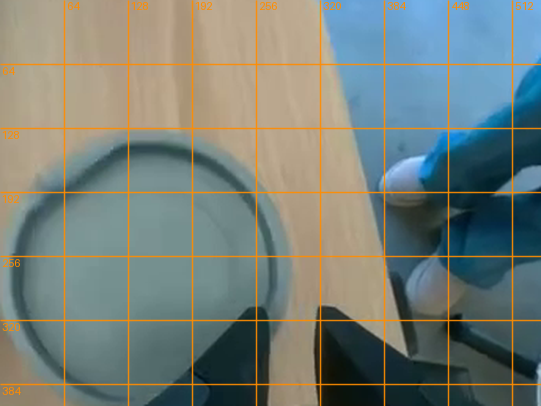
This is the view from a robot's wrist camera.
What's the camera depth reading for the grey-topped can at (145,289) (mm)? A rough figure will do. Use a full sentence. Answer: The z-distance from the camera to the grey-topped can at (145,289) is 161 mm.
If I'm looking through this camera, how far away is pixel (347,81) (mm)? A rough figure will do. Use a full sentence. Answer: The z-distance from the camera to pixel (347,81) is 1204 mm.
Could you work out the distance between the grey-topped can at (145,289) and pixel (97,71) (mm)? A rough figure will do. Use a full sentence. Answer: The vector from the grey-topped can at (145,289) to pixel (97,71) has a length of 82 mm.
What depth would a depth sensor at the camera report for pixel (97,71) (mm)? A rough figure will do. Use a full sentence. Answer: Pixel (97,71) appears at a camera distance of 184 mm.
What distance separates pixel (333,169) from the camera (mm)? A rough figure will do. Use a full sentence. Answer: Pixel (333,169) sits 196 mm from the camera.
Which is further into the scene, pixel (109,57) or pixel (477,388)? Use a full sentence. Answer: As for pixel (109,57) and pixel (477,388), the farther away is pixel (477,388).
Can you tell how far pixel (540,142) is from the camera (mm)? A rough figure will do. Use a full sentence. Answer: In this image, the depth of pixel (540,142) is roughly 760 mm.
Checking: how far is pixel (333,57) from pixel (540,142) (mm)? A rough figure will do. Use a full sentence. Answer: The direct distance between pixel (333,57) and pixel (540,142) works out to 660 mm.
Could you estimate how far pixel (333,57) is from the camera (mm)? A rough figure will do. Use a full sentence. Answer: The camera is separated from pixel (333,57) by 208 mm.
